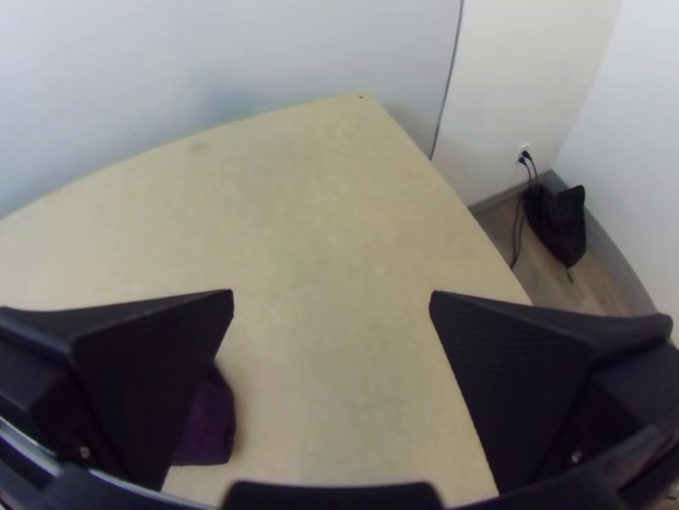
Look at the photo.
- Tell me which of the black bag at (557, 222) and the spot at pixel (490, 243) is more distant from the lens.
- The black bag at (557, 222)
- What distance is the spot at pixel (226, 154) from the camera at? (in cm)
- 44.2 centimeters
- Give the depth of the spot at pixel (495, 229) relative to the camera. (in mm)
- 1391 millimeters
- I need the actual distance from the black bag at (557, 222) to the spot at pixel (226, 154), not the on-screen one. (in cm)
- 141.1 centimeters
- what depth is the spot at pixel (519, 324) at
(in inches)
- 2.5 inches
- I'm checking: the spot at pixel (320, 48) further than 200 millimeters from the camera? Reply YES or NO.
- YES
